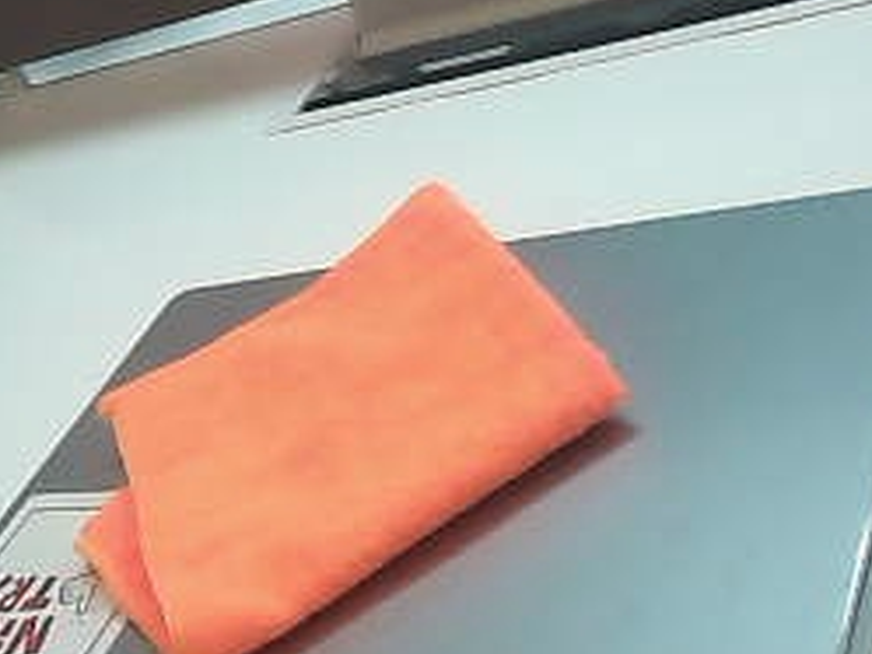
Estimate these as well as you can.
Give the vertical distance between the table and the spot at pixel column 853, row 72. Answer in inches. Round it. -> Approximately 0 inches
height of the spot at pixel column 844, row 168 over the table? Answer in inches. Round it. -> Approximately 0 inches
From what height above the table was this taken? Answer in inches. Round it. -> Approximately 12 inches
